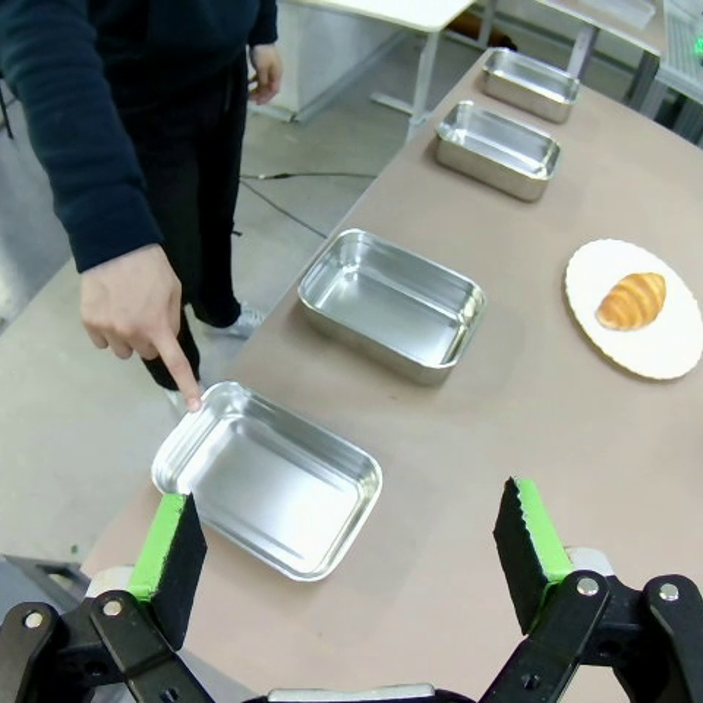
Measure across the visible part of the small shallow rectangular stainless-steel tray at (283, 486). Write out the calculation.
Physical size ≈ 13.1 cm
Edges: (230, 538), (302, 418)
Apparent size = sqrt((302 - 230)^2 + (538 - 418)^2) = 140 px
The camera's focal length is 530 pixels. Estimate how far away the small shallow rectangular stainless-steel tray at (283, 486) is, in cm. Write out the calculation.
Distance from the camera = focal length * physical size / apparent size = 530 * 13.1 / 140 = 49.6 cm
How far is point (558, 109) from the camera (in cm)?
79.8
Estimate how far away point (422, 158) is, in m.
0.757
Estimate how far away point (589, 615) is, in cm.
7.7
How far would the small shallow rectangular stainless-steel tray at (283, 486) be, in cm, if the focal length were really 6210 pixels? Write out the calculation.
Distance from the camera = focal length * physical size / apparent size = 6210 * 13.1 / 140 = 581.1 cm
